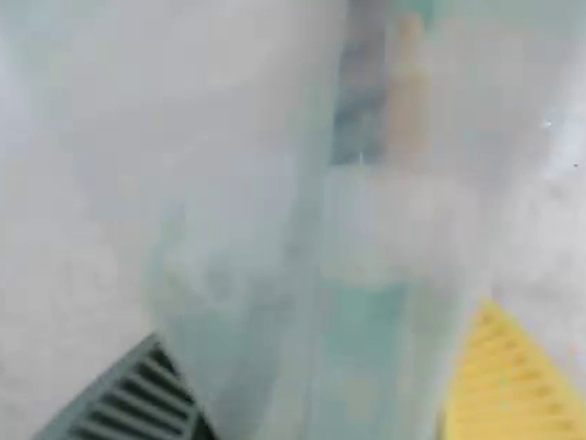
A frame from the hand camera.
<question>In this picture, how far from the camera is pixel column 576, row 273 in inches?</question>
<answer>Around 9.0in.</answer>
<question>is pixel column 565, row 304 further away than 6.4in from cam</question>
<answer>yes</answer>
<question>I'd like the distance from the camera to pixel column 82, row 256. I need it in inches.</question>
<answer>Looks like 9.4in.</answer>
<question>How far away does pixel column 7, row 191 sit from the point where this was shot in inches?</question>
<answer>Estimated at 10.2in.</answer>
